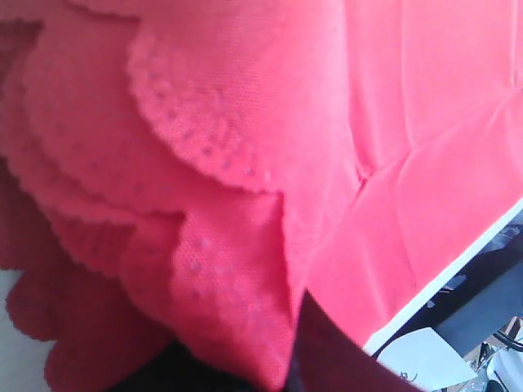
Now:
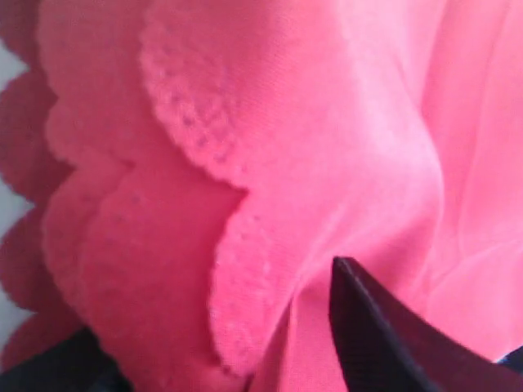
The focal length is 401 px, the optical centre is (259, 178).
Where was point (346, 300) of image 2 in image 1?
on the gripper
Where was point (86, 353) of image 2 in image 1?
on the gripper
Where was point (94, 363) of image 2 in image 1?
on the gripper
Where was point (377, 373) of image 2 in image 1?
on the gripper
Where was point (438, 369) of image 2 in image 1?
on the gripper
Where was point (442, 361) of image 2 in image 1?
on the gripper
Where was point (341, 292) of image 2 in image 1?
on the gripper
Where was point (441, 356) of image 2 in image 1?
on the gripper
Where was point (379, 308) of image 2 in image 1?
on the gripper
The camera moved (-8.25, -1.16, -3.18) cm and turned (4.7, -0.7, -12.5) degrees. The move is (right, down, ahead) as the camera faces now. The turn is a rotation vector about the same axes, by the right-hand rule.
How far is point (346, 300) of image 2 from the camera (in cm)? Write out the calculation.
Match in image 1: it moves with the camera, so can't triangulate
Estimated depth ~ 10.2 cm
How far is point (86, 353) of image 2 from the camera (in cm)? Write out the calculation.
Match in image 1: it moves with the camera, so can't triangulate
Estimated depth ~ 6.9 cm
